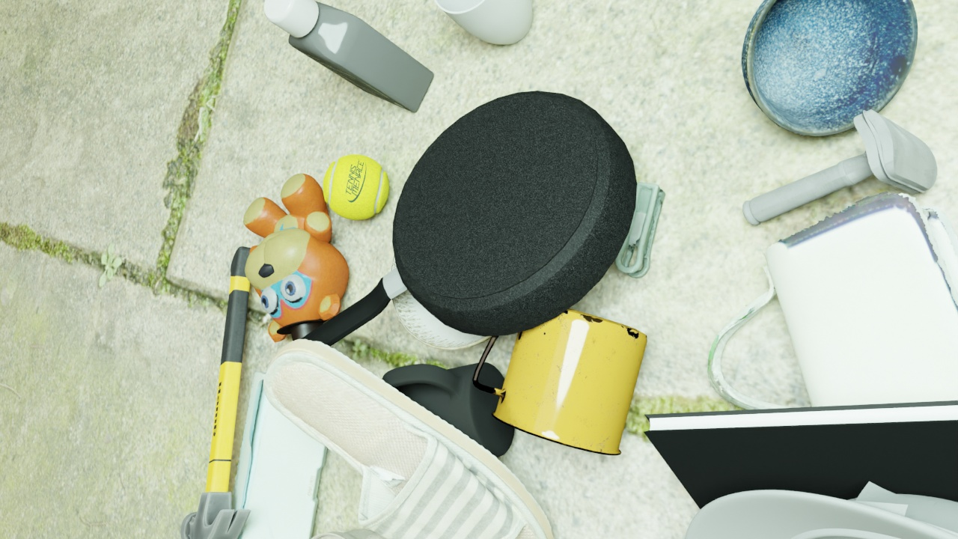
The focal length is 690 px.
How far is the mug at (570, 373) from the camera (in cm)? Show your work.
Edges: (508, 365), (633, 396)
Physical size ≈ 9.8 cm
Size in the image = √((633 - 508)² + (396 - 365)²) = 129 px
Distance = focal length × physical size / size in the image = 690 × 9.8 / 129 = 52.4 cm
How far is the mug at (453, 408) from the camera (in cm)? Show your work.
Edges: (389, 370), (508, 449)
Physical size ≈ 11.9 cm
Size in the image = √((508 - 389)² + (449 - 370)²) = 143 px
Distance = focal length × physical size / size in the image = 690 × 11.9 / 143 = 57.4 cm
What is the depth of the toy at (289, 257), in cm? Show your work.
Edges: (258, 198), (305, 335)
Physical size ≈ 14.8 cm
Size in the image = √((305 - 258)² + (335 - 198)²) = 145 px
Distance = focal length × physical size / size in the image = 690 × 14.8 / 145 = 70.4 cm
